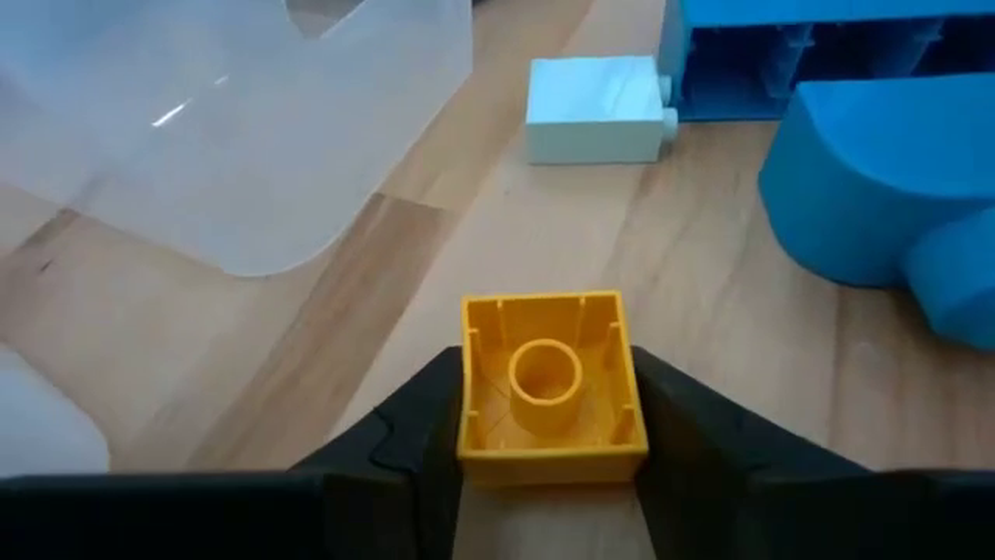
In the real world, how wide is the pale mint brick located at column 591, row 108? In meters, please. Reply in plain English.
The pale mint brick located at column 591, row 108: about 0.04 m.
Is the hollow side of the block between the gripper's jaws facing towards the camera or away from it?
Towards the camera
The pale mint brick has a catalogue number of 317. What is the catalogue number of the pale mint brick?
317
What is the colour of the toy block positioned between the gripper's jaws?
Yellow-orange
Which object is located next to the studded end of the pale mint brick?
A blue block with a hollow, compartmented side is next to the pale mint brick.
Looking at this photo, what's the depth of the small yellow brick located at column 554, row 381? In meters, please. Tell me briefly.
0.10 m.
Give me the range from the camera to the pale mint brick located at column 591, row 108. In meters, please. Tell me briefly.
Depth: 0.14 m.
